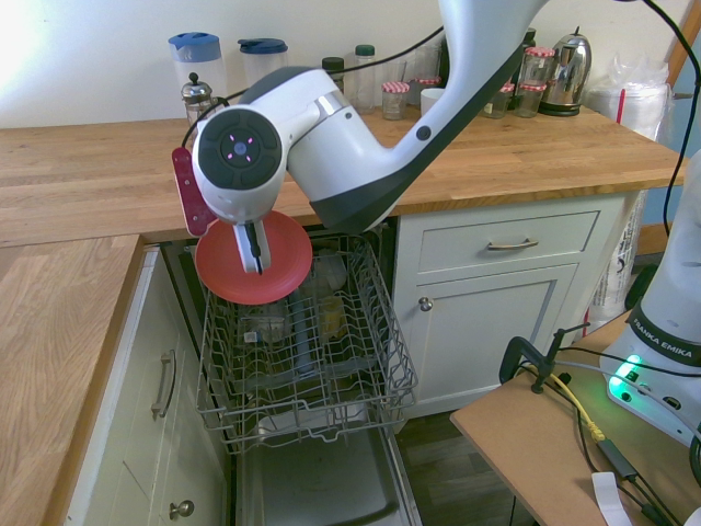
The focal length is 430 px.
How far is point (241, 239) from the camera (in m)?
0.530
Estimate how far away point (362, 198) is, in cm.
42.1
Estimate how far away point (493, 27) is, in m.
0.369
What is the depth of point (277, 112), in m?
0.379
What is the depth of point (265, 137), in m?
0.364
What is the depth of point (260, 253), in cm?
53.7
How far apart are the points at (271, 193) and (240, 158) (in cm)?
5.0
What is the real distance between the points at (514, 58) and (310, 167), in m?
0.211
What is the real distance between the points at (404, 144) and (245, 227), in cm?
21.6
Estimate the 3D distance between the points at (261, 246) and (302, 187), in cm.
12.2
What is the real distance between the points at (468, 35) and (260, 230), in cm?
31.3
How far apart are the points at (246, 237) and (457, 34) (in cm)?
31.1
